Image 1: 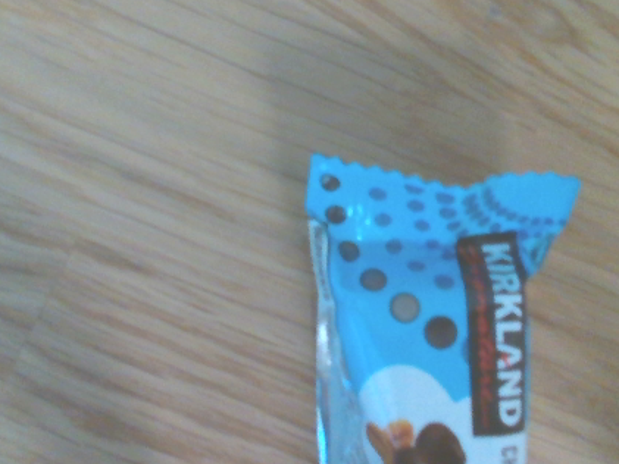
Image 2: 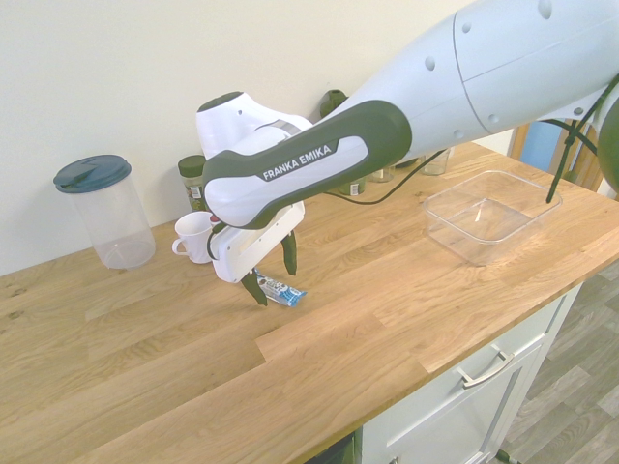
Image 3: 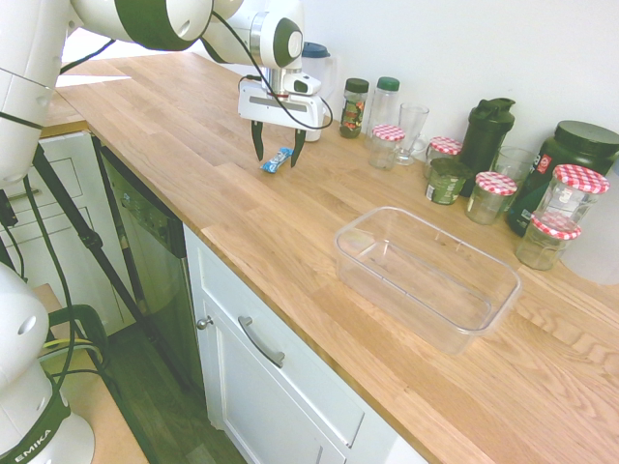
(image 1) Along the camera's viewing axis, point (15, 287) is fifteen centimetres out.
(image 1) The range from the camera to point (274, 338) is fifteen centimetres.
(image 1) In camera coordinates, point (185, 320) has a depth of fifteen centimetres.
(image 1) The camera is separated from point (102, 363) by fifteen centimetres.
